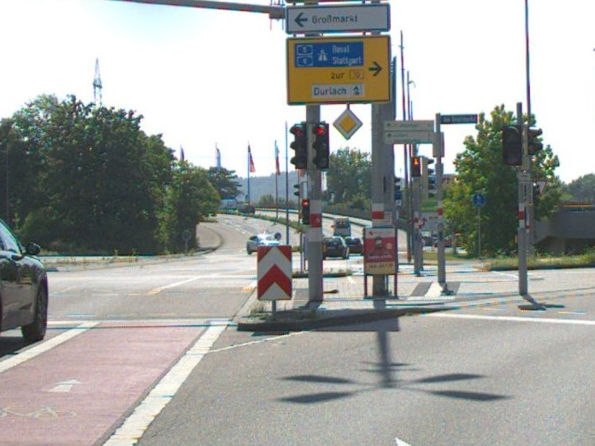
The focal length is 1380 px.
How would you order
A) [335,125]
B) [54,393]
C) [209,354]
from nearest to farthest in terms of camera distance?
1. [54,393]
2. [209,354]
3. [335,125]

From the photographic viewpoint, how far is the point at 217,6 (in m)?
26.0

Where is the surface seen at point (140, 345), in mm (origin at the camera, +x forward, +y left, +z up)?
(18079, 2017, -1513)

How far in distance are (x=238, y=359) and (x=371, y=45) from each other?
10.7m

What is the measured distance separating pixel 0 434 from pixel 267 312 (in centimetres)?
1122

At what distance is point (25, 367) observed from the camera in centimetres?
1560

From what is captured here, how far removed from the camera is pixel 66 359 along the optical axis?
54.1 feet

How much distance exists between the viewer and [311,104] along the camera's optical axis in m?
25.7

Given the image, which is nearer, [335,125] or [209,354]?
[209,354]

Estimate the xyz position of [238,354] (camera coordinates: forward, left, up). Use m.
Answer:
(16.66, 0.70, -1.50)

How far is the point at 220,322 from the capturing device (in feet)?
71.4

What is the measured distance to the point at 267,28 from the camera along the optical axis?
25.7 meters

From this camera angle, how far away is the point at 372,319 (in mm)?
21345

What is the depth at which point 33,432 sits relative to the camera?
10659 mm

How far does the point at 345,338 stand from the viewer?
60.5 ft

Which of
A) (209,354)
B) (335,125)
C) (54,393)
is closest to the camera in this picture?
(54,393)

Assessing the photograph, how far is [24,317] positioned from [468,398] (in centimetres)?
702

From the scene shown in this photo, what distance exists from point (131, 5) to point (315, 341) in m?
9.94

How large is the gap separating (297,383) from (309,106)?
1241 centimetres

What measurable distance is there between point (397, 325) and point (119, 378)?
22.2ft

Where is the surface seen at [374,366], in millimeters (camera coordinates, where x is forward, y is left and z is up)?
(15001, -844, -1490)
